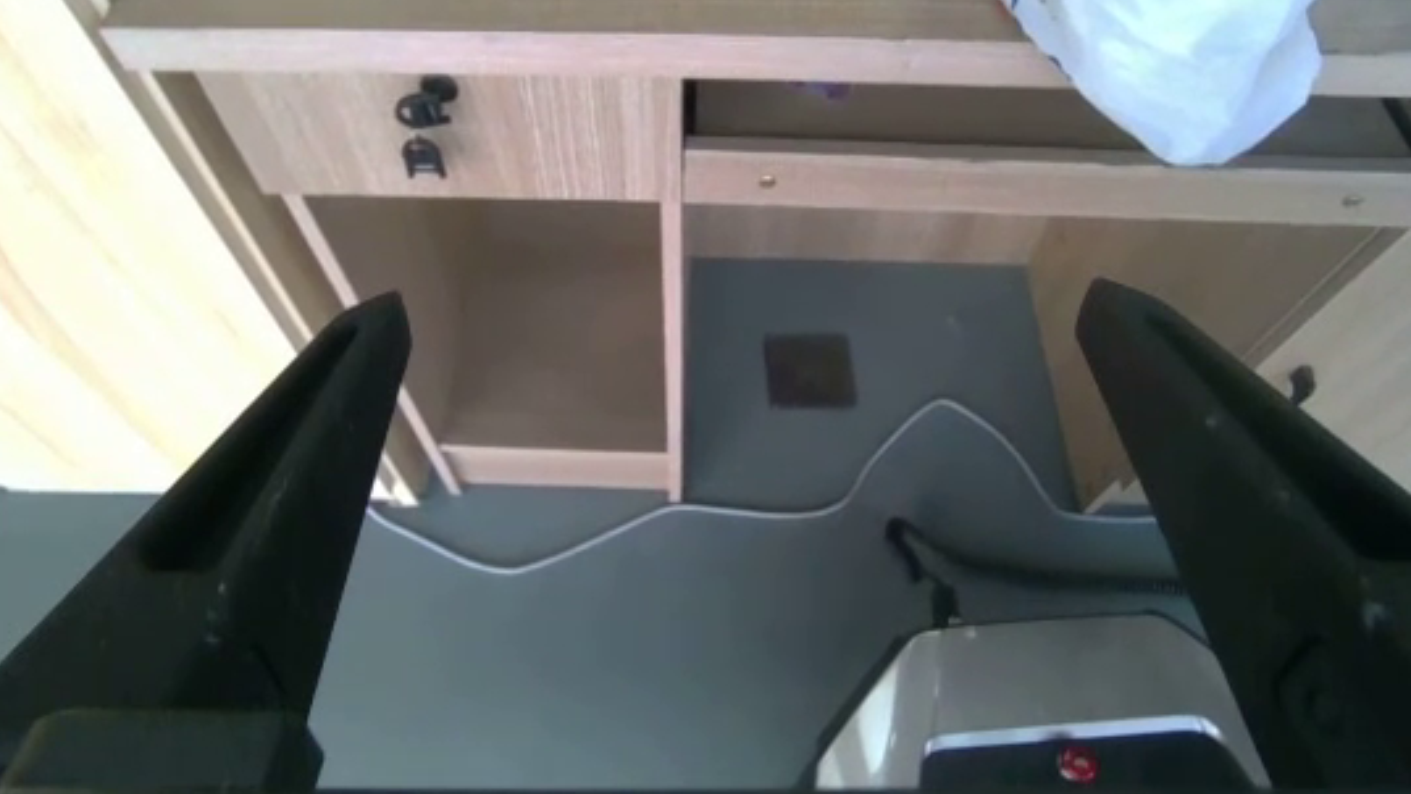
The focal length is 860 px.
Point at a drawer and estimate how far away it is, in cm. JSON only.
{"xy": [545, 138], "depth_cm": 55.2}
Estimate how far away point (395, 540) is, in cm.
106.8
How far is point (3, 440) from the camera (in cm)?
93.5
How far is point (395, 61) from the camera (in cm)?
48.8
